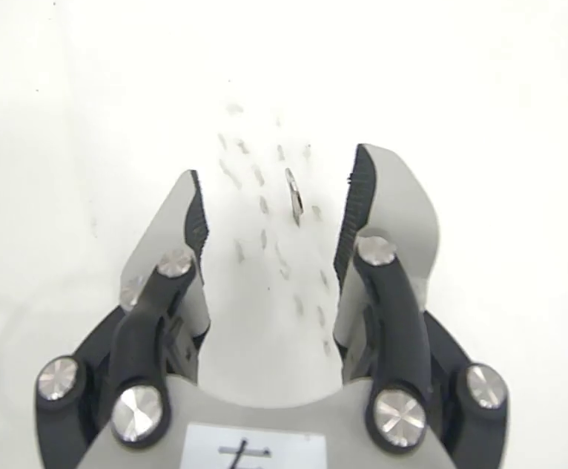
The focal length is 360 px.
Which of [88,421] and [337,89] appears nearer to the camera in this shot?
[88,421]

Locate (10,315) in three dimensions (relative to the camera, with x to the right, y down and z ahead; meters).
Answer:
(-0.120, 0.037, 0.153)

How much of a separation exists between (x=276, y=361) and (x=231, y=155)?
89mm

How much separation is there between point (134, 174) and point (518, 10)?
210 millimetres

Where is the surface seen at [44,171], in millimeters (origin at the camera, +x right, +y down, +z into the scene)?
(-112, -28, 157)

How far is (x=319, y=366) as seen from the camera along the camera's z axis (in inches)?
6.08

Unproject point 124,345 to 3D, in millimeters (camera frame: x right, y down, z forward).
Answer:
(-30, 21, 70)

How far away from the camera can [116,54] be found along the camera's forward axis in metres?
0.16

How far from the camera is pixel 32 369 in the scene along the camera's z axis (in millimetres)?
152

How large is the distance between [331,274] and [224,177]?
0.06 metres

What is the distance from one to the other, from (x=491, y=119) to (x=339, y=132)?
72 mm

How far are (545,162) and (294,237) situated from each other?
0.12 meters

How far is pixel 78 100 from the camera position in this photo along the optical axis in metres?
0.16

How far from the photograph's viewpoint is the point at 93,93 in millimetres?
161

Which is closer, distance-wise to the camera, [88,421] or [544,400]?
[88,421]

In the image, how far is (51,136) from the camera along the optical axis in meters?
0.16

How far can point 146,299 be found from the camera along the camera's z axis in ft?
0.26

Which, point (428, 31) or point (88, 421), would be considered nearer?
point (88, 421)

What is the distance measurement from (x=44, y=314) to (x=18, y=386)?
3.1 centimetres

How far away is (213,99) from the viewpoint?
16.2 cm

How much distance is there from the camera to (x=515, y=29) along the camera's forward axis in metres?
0.17
